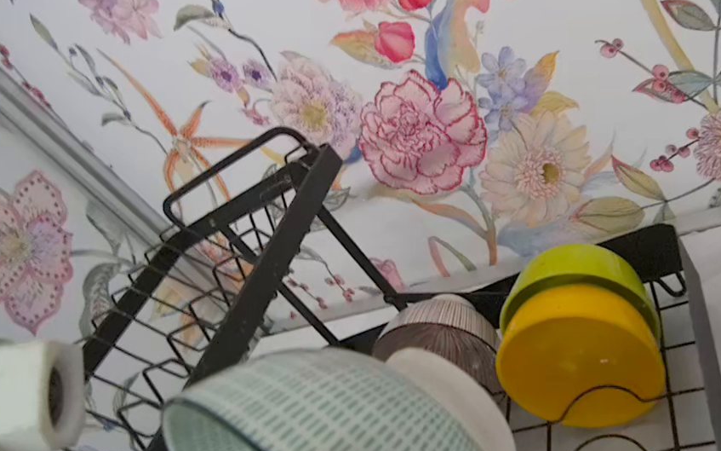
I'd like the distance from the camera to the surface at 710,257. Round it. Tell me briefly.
Depth: 42 cm.
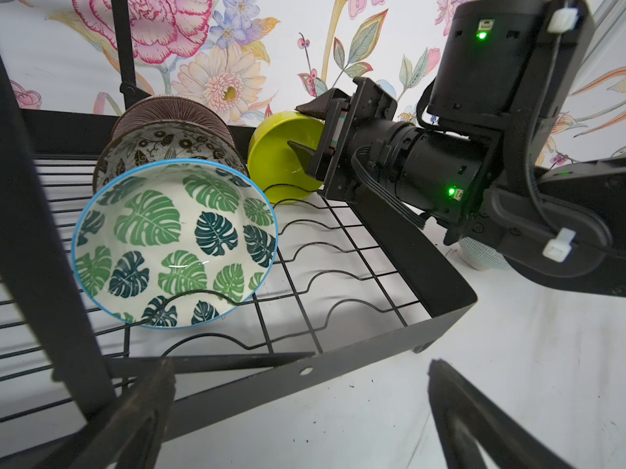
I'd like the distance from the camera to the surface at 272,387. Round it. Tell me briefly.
Depth: 15 cm.
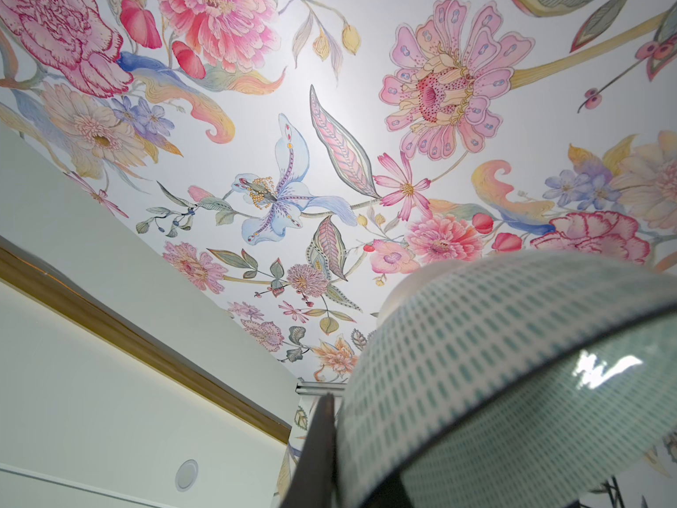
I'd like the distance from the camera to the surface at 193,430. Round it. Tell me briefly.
Depth: 177 cm.
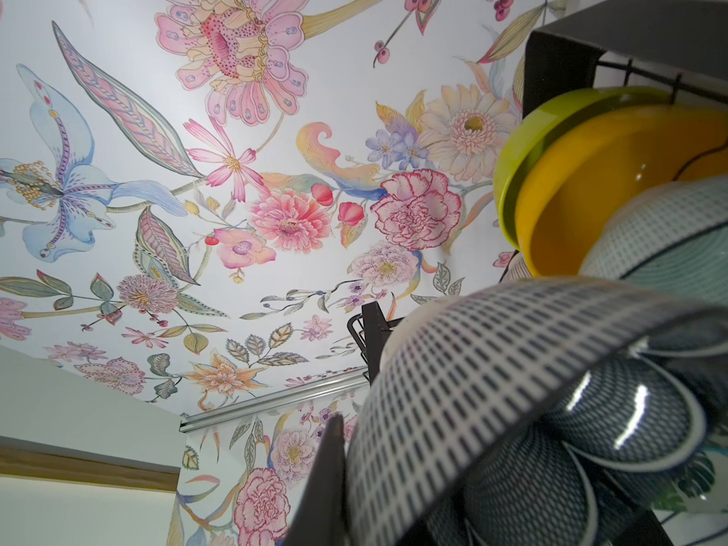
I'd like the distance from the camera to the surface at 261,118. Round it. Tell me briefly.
Depth: 33 cm.
